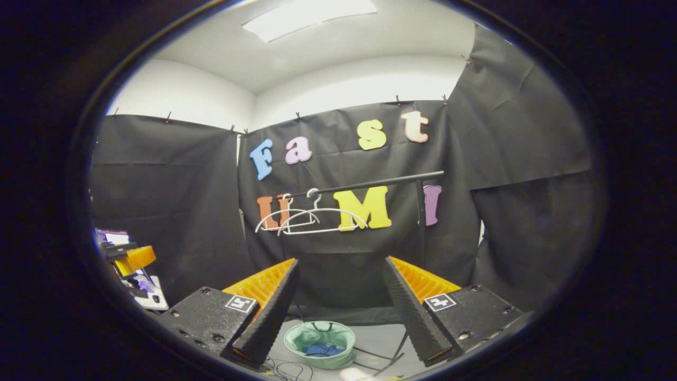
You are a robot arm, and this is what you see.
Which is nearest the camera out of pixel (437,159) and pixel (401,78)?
pixel (437,159)
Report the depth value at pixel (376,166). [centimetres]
100.0 centimetres
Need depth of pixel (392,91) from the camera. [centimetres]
106.7 centimetres
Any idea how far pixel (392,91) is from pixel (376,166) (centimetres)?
76.2 centimetres
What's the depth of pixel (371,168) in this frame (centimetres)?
100.4 centimetres
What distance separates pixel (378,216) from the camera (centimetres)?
96.6 centimetres
